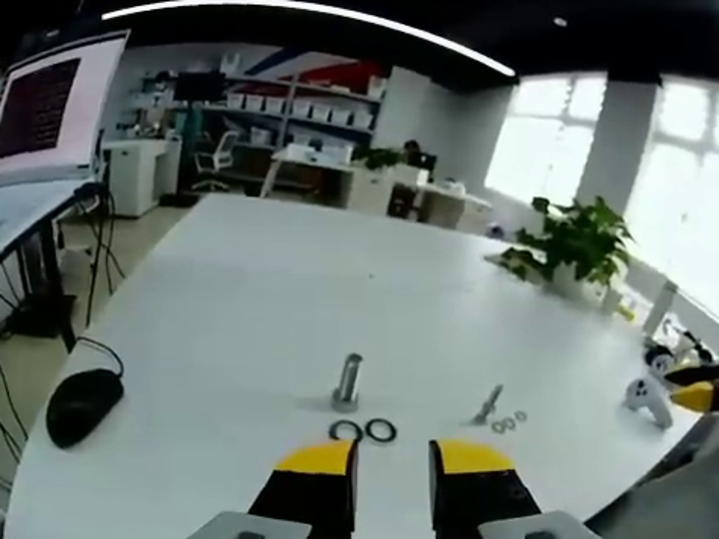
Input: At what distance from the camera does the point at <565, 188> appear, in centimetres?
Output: 269.1 centimetres.
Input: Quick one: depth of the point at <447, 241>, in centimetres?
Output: 115.5 centimetres.
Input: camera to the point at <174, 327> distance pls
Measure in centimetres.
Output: 38.8 centimetres.
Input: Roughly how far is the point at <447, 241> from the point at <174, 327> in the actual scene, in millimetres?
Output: 980 millimetres.
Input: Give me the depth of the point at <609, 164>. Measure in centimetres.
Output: 211.0 centimetres.
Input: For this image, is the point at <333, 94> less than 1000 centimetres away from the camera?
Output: Yes.
